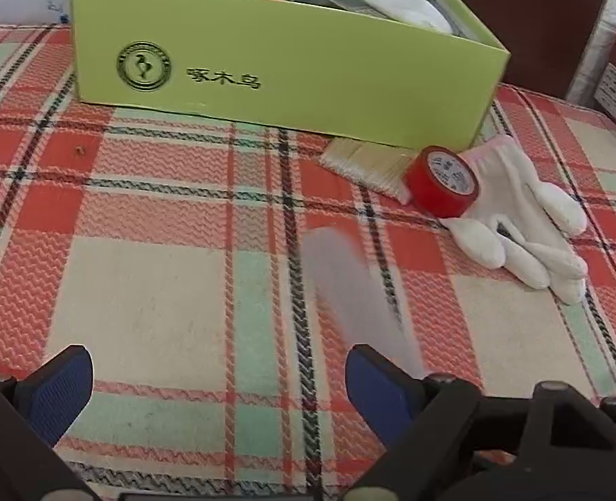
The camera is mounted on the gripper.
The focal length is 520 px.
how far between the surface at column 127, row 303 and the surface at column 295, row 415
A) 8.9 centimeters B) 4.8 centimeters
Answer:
A
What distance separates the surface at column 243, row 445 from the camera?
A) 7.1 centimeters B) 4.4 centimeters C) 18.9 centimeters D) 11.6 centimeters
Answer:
C
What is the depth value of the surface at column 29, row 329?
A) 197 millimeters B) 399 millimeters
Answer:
A
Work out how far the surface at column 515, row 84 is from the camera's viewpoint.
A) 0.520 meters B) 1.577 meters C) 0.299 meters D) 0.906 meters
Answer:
A
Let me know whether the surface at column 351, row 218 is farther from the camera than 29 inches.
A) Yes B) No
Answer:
B
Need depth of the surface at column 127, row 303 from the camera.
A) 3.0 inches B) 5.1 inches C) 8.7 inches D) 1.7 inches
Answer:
C
